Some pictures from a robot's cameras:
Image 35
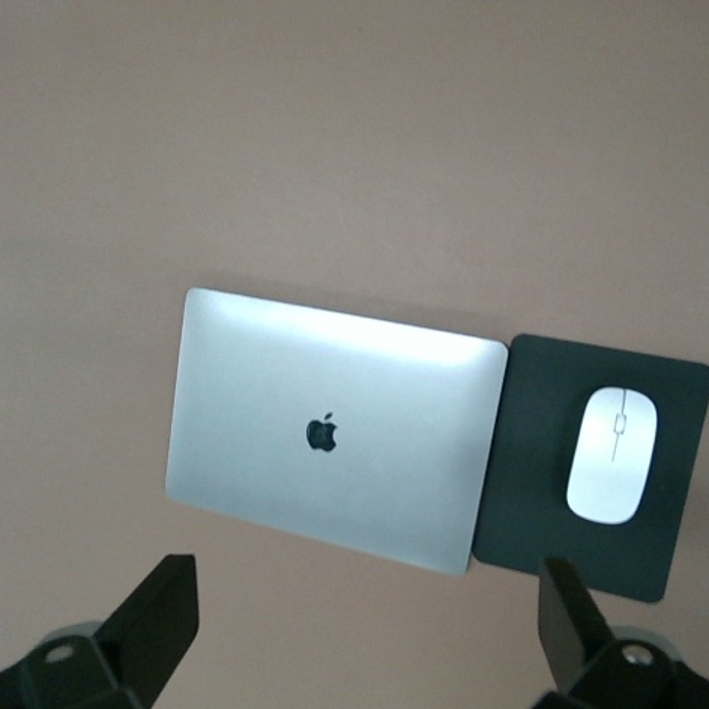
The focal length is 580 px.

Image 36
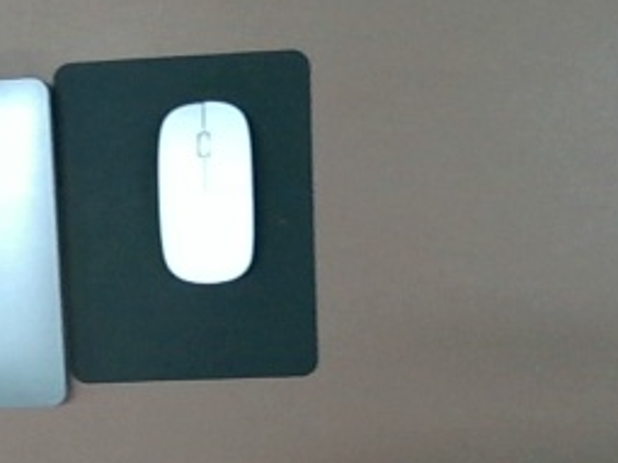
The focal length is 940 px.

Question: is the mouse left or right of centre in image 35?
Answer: Right

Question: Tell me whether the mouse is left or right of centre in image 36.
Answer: Left

